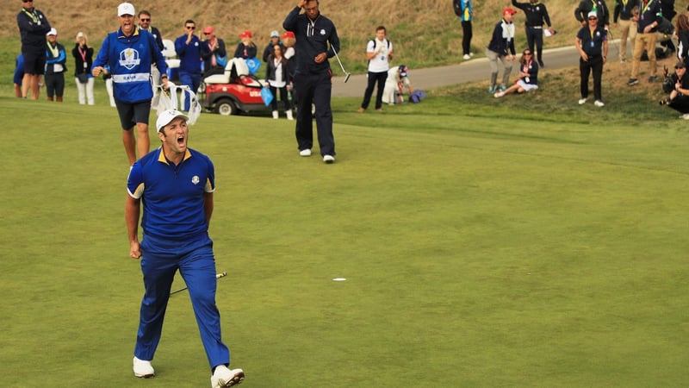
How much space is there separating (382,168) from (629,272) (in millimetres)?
5715

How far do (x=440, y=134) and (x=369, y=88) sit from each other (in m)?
6.05

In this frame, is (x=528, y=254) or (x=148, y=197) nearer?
(x=148, y=197)

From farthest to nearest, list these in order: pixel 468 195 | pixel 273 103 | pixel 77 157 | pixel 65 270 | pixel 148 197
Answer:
pixel 273 103, pixel 77 157, pixel 468 195, pixel 65 270, pixel 148 197

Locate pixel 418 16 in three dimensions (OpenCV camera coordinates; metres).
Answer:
(2.89, -6.87, 43.66)

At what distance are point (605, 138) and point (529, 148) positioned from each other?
13.6 ft

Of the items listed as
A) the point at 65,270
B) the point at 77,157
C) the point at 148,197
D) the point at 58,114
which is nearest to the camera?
the point at 148,197

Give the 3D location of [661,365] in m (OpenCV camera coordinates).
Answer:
(2.40, 1.29, 8.49)

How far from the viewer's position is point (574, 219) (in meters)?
13.2

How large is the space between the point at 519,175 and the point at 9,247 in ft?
22.6

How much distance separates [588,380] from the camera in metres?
8.20

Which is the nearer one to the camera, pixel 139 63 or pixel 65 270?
pixel 65 270

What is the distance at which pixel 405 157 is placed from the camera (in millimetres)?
16875

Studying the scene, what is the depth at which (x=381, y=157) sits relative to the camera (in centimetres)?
1691

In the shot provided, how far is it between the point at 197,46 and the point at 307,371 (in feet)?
58.4

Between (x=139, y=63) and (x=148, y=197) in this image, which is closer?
(x=148, y=197)

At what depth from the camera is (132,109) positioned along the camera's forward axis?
49.5ft

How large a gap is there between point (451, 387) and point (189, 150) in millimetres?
2578

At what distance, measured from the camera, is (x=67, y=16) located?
51.2 metres

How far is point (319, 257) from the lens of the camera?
11891 mm

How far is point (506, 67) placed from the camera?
2903 centimetres

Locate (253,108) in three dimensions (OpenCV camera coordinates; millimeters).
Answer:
(-2139, -2017, 26453)

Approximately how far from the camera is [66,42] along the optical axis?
155 feet
